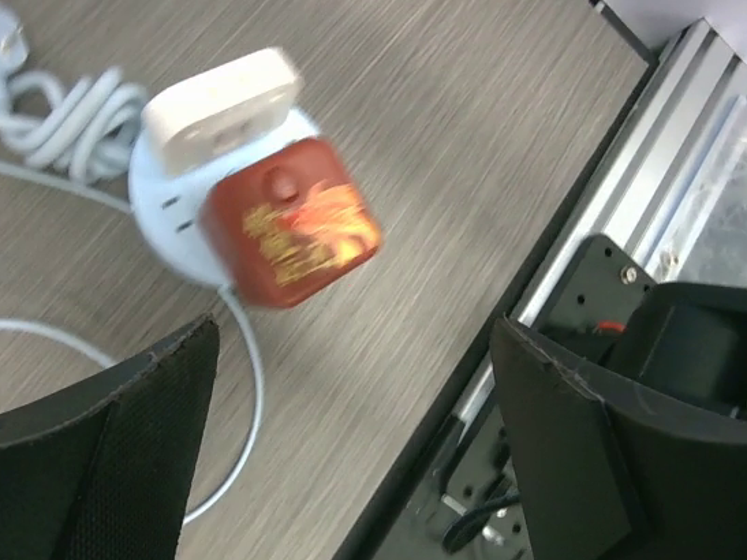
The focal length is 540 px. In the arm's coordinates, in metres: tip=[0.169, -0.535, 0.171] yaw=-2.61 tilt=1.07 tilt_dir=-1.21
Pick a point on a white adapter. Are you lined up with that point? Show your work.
White adapter: at (223, 108)
Going straight down, the gripper lands at: (281, 344)
Offset right in the picture ≈ -0.038 m
Offset up in the picture ≈ 0.086 m
Picture right, in the arm's axes = (cos(yaw), sin(yaw)) = (cos(-2.61), sin(-2.61)) = (-0.862, -0.507)
Picture up, in the arm's axes = (-sin(yaw), cos(yaw)) = (0.507, -0.862)
Move = offset right * picture right + offset up * picture up = -0.038 * (-0.862, -0.507) + 0.086 * (0.507, -0.862) = (0.076, -0.055) m
New position = tip + move = (0.169, -0.535) + (0.076, -0.055) = (0.245, -0.590) m
Length of the move = sqrt(0.076^2 + (-0.055)^2) = 0.094 m
Lined up (within 0.02 m)? 0.094 >= 0.02, so no
